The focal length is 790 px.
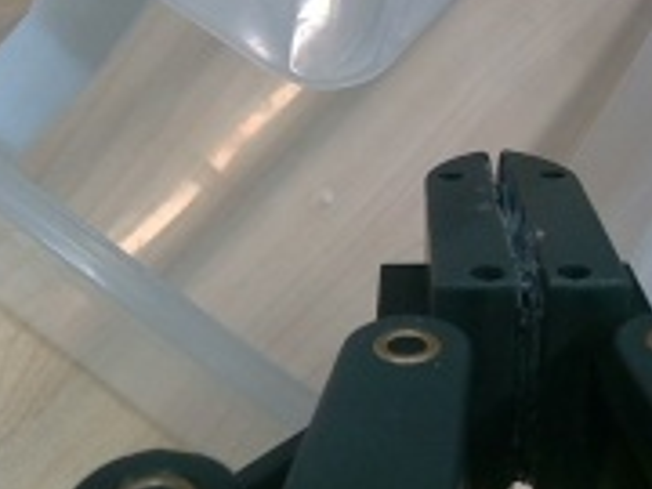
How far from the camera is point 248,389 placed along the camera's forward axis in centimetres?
9.3

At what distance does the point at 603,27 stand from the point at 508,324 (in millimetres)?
211

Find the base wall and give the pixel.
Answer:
(88, 291)

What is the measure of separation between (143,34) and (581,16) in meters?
0.144

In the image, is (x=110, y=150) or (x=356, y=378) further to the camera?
(x=110, y=150)

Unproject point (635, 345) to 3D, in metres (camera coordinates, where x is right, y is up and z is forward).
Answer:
(0.030, -0.010, 0.073)

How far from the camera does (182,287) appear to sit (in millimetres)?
206

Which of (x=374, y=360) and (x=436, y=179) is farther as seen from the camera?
(x=436, y=179)

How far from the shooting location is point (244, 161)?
0.225 metres

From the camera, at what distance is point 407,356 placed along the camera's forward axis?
7.6 centimetres

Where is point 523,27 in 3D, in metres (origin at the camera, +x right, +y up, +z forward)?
(0.067, 0.073, 0.258)

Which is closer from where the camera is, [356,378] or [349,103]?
[356,378]

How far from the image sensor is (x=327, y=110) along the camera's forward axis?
235 millimetres

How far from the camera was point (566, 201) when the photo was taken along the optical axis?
4.08 inches

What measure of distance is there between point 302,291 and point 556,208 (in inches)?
4.47

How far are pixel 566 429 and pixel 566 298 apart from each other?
0.015 metres

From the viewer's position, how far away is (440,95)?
9.51 inches

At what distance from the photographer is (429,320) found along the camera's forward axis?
8.2cm
